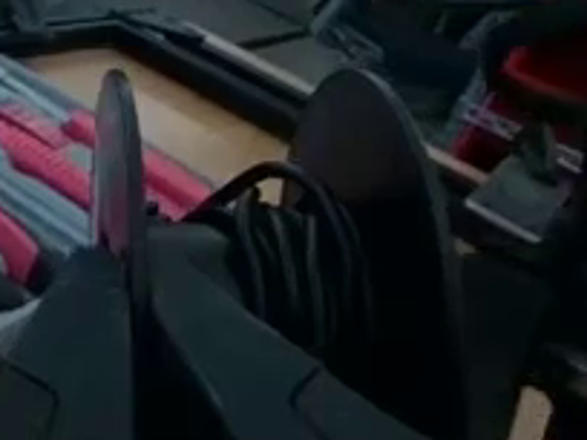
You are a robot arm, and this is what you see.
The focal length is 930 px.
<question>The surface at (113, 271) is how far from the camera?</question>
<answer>Roughly 10 centimetres.</answer>
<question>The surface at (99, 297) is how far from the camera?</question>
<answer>Roughly 9 centimetres.</answer>
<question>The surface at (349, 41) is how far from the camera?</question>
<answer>Roughly 326 centimetres.</answer>
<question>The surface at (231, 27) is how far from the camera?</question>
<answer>Roughly 362 centimetres.</answer>
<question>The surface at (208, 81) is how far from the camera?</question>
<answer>Roughly 69 centimetres.</answer>
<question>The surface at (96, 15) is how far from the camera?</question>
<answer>Roughly 69 centimetres.</answer>
